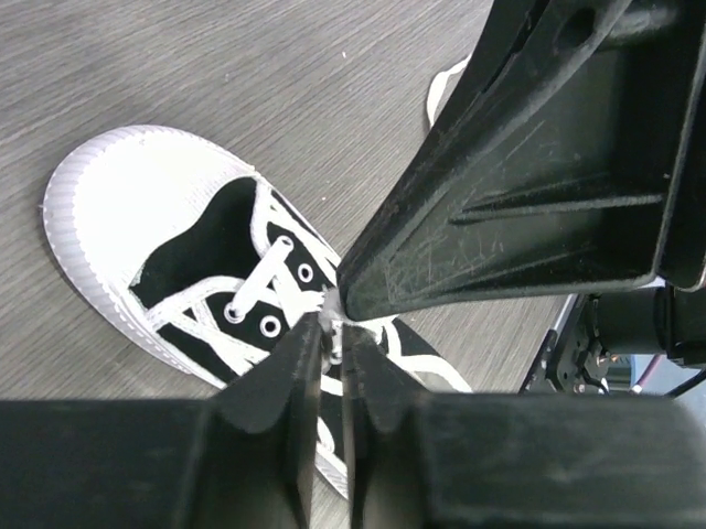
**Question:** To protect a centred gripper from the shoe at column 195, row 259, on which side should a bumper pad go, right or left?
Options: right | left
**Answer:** left

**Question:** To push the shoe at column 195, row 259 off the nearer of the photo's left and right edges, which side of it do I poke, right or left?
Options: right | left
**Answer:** right

